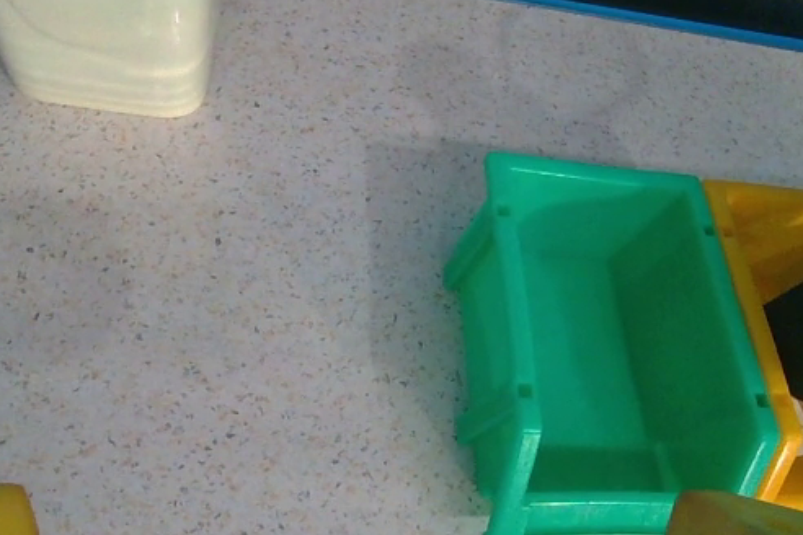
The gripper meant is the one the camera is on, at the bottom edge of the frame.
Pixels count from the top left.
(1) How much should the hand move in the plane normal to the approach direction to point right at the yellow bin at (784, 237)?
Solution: 0.254m to the right; 0.067m down
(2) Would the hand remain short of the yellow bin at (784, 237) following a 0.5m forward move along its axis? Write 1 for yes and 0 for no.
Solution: 0
